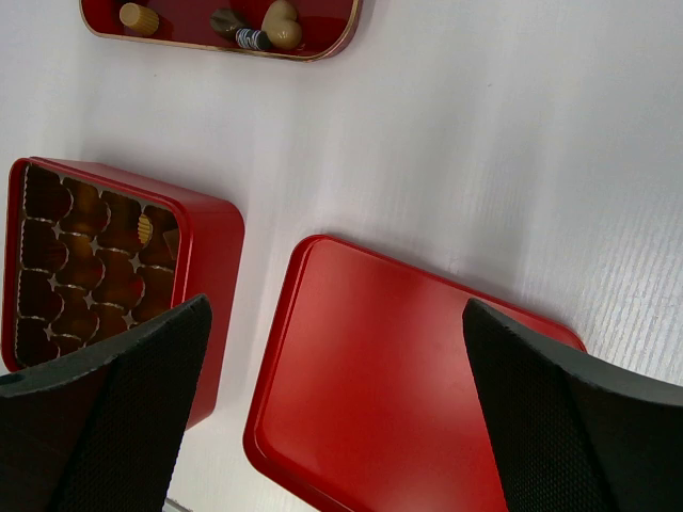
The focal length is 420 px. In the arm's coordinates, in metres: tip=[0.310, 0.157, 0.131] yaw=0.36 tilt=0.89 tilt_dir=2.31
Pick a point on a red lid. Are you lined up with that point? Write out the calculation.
Red lid: pixel (366, 420)
Going straight down, the gripper lands at: (417, 273)
Gap right in the picture ≈ -0.034 m
Gap up in the picture ≈ -0.102 m
Picture right, in the arm's axes = (cos(yaw), sin(yaw)) = (cos(0.36), sin(0.36)) = (0.936, 0.352)
Picture up, in the arm's axes = (-sin(yaw), cos(yaw)) = (-0.352, 0.936)
Move = gap right · picture right + gap up · picture up = -0.034 · (0.936, 0.352) + (-0.102) · (-0.352, 0.936) = (0.004, -0.107) m
Target = tip + move = (0.310, 0.157) + (0.004, -0.107) = (0.314, 0.050) m
Length of the move = √(0.004² + (-0.107)²) = 0.107 m
Lined up (within 0.02 m)? 0.107 ≥ 0.02, so no
